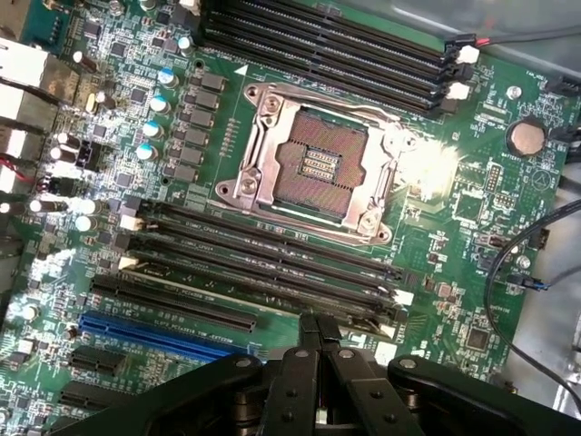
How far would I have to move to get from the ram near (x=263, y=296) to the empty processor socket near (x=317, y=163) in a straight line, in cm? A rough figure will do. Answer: About 8 cm.
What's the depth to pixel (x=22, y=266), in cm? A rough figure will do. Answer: About 19 cm.
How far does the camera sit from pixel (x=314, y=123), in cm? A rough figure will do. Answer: About 20 cm.
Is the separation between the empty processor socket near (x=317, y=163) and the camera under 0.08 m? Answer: No.
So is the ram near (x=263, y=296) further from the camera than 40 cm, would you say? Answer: No.
